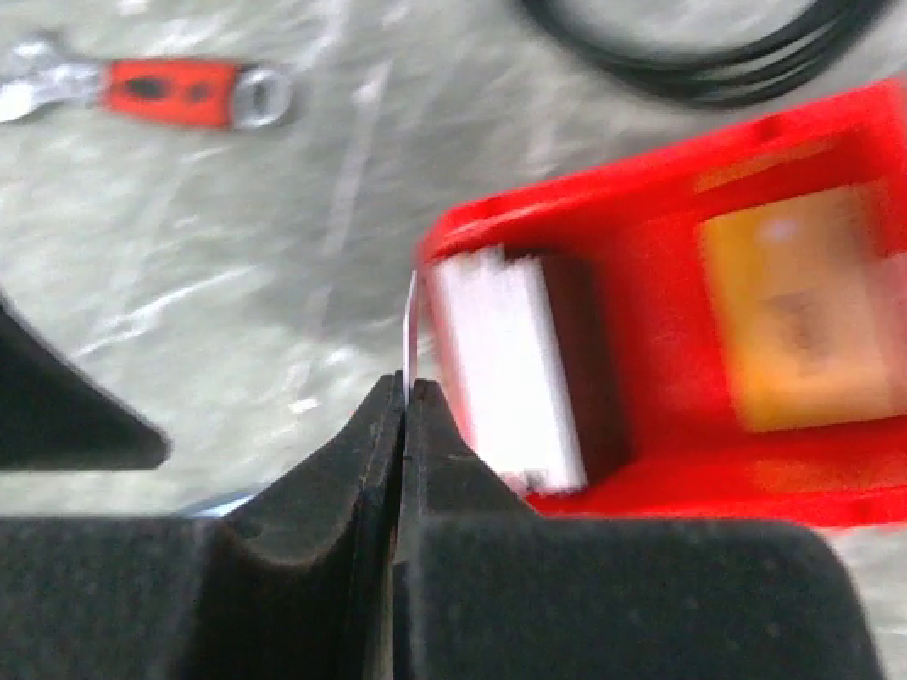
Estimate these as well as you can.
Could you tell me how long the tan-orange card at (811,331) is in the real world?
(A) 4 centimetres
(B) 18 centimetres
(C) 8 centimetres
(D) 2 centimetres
(C) 8 centimetres
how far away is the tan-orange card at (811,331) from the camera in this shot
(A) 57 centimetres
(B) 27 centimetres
(B) 27 centimetres
